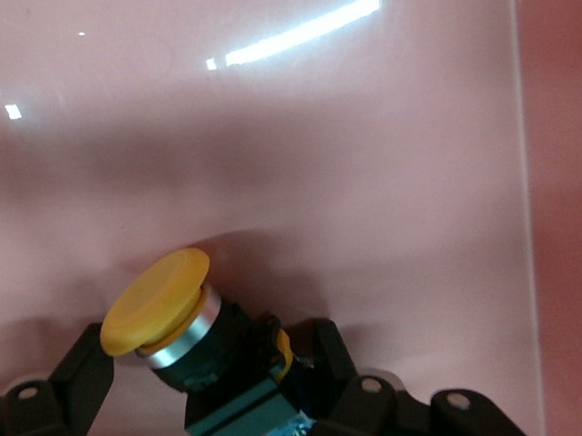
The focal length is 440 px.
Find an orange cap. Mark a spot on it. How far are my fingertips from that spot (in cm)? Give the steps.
Where the fingertips would meet: pixel (212, 337), depth ≈ 16.4 cm
Orange cap: pixel (160, 301), depth ≈ 12.4 cm
Forward = object depth - fingertip depth = 12.4 - 16.4 = -4.0 cm
Right of the fingertips ≈ -1.2 cm
Down from the fingertips ≈ -2.5 cm
Straight-line distance = √(forward² + right² + down²) = √((-4.0)² + (-1.2)² + (-2.5)²) = 4.9 cm
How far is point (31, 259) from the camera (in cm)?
15.1
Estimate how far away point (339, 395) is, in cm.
11.5
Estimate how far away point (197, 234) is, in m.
0.15
